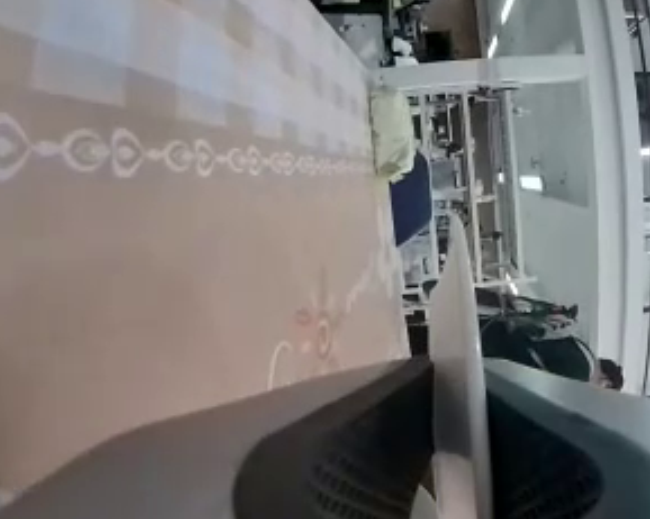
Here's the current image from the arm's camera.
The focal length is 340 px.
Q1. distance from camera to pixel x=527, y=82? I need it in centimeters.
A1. ~227.9 centimeters

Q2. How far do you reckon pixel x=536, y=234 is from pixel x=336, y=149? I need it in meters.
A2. ~4.222 meters

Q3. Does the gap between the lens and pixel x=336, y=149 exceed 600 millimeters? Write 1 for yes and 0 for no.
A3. 0

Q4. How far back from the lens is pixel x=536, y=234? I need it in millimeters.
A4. ~3703 millimeters

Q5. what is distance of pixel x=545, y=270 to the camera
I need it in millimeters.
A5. ~3707 millimeters

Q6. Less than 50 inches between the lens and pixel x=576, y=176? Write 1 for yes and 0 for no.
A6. 0

